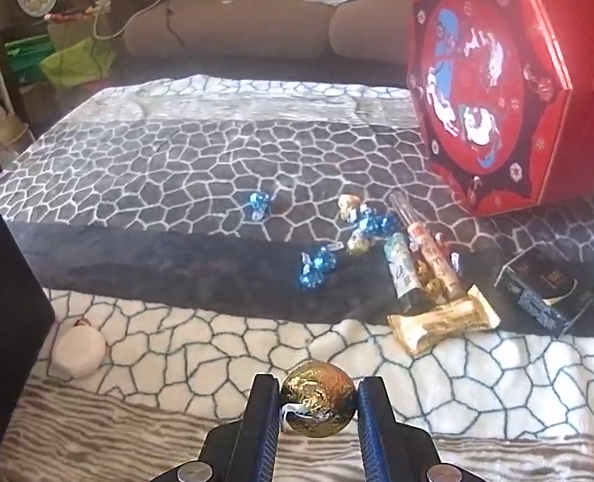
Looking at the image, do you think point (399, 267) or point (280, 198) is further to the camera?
point (280, 198)

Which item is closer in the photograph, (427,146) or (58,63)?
(427,146)

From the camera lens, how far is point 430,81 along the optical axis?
1.491 ft

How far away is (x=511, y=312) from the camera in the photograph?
1.124 feet

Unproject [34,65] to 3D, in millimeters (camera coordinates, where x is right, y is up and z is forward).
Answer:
(-1011, 689, 1444)

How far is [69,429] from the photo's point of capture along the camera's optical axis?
286mm

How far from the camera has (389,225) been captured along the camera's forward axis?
16.46 inches

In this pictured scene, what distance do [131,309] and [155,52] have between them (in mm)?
1038

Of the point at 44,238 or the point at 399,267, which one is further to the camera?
the point at 44,238

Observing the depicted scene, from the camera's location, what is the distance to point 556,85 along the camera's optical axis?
0.898ft

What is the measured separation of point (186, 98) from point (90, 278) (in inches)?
15.04

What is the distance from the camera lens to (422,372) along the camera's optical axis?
312mm

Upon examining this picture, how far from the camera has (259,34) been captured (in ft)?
3.61

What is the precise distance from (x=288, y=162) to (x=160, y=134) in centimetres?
20.5

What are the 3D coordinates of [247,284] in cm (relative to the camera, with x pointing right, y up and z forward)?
(-4.2, -3.7, 38.6)

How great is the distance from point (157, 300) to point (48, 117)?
1545mm

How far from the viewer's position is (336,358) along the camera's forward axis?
0.33 meters

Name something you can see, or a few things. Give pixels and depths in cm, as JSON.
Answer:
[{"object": "small dark box", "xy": [544, 287], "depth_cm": 32.6}, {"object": "red octagonal tin", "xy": [517, 76], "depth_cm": 31.2}, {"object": "gold bar wrapper", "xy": [444, 327], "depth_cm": 32.3}]
